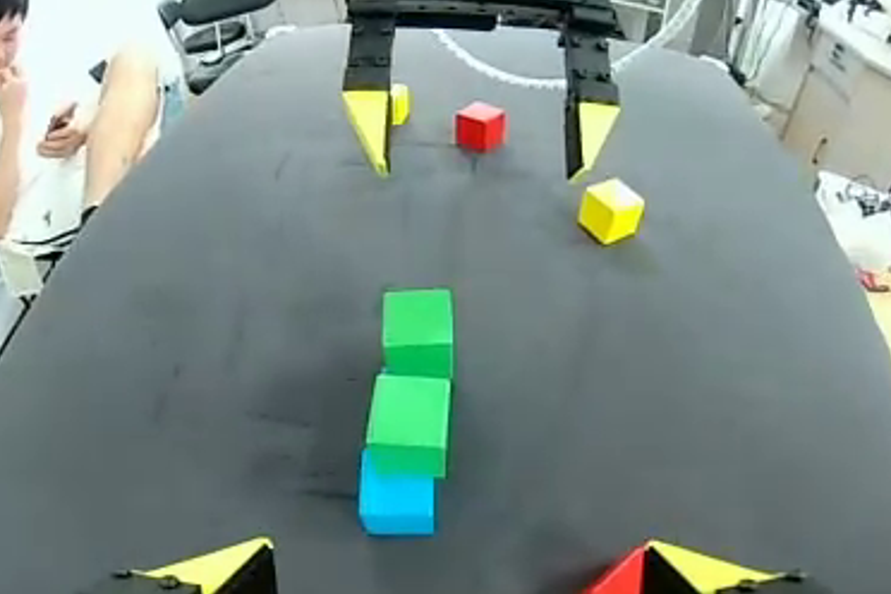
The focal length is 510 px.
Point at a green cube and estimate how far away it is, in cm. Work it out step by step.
Location: (410, 408)
Endpoints: (405, 476), (410, 378)
Apparent size = √((410 − 405)² + (476 − 378)²) = 98 px
True size ≈ 3.9 cm
Depth = focal length × true size ÷ apparent size = 510 × 3.9 ÷ 98 = 20.3 cm
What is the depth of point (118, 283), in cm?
31.3
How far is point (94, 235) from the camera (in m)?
0.35
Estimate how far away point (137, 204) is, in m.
0.37
